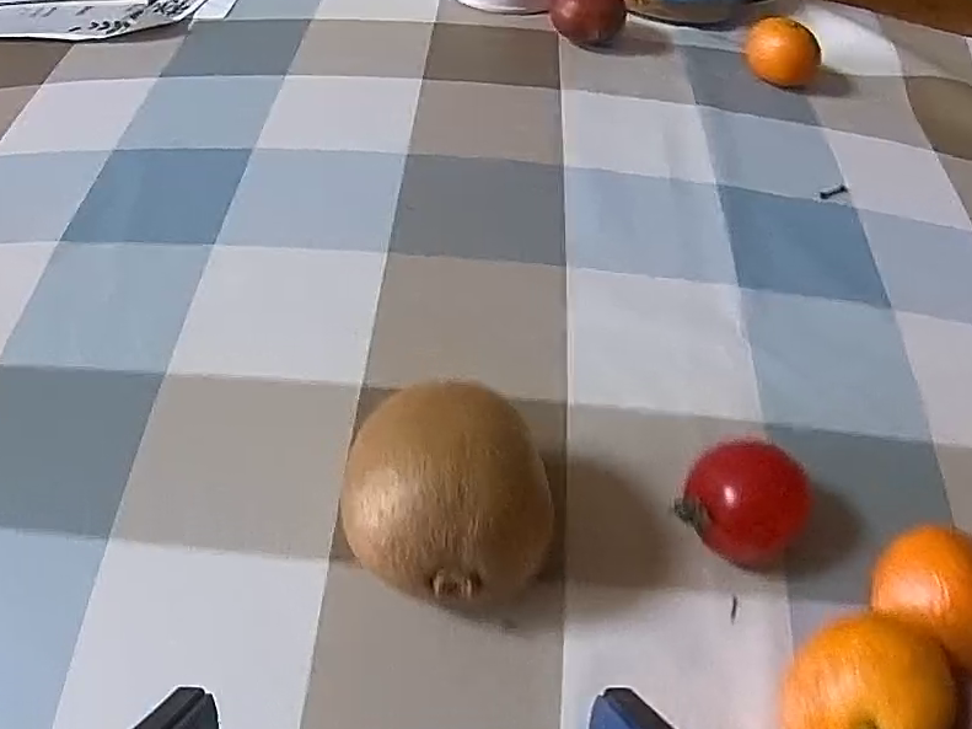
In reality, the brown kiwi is 49 millimetres wide.
